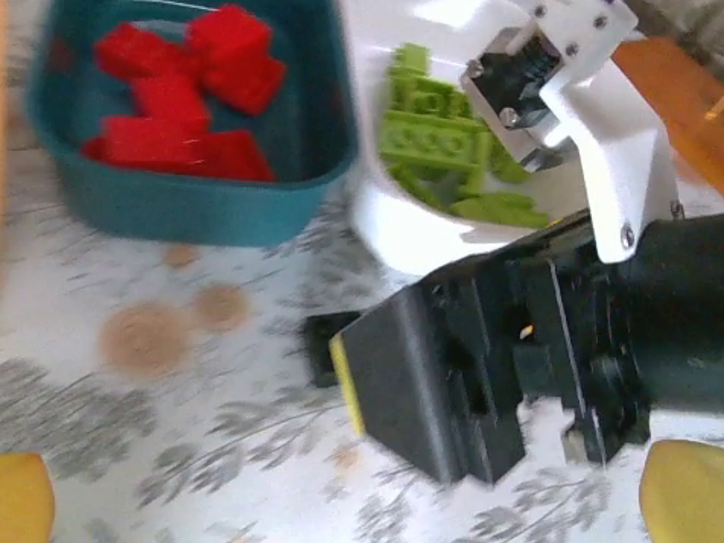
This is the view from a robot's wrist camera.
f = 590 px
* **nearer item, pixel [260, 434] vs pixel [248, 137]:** pixel [260, 434]
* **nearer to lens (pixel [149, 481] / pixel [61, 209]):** pixel [149, 481]
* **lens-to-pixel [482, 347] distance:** 16 cm
